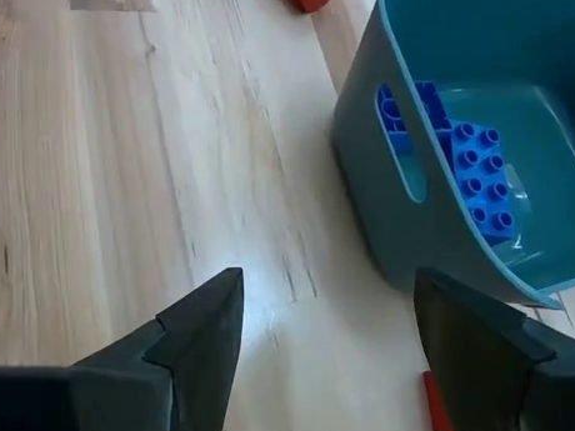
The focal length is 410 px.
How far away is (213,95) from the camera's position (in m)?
0.208

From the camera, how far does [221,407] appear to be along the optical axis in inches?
3.36

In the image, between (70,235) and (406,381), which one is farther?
(406,381)

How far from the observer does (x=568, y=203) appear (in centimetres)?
25.6

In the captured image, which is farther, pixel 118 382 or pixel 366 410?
pixel 366 410

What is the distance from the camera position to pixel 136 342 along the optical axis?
0.066 meters

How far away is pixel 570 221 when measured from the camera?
251 millimetres

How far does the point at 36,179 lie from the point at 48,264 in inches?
1.46

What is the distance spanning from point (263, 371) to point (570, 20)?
0.840 ft

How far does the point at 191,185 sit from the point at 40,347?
88 mm

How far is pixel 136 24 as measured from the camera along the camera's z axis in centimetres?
20.9

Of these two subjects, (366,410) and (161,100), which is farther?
(161,100)

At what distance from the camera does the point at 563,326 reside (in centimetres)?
22.5

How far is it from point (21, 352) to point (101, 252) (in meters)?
0.045

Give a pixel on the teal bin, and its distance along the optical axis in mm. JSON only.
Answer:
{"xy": [481, 240], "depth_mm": 124}

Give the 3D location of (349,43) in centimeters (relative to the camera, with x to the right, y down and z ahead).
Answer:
(3.8, -10.6, 25.1)

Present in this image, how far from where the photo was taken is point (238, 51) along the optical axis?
0.223 meters

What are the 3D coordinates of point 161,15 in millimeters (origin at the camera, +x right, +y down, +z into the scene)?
(-67, -106, 216)
